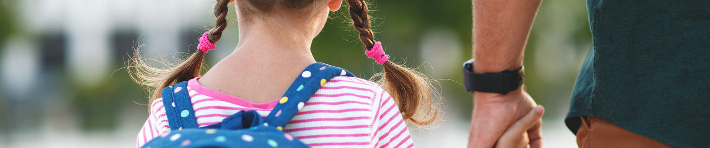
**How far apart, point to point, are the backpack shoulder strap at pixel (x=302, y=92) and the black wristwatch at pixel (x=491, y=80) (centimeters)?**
Roughly 27.1 centimeters

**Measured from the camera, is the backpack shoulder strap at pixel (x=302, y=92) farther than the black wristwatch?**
No

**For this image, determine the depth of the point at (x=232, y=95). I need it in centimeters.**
Roughly 64.8 centimeters

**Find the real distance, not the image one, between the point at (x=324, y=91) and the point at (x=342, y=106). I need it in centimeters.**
Roughly 2.2 centimeters

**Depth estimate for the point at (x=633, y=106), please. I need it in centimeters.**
Roughly 66.0 centimeters

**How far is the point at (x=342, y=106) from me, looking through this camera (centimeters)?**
Roughly 65.1 centimeters

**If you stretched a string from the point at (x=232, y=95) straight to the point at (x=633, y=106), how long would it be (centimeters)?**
Roughly 37.7 centimeters

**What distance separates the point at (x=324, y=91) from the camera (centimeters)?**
Roughly 65.3 centimeters

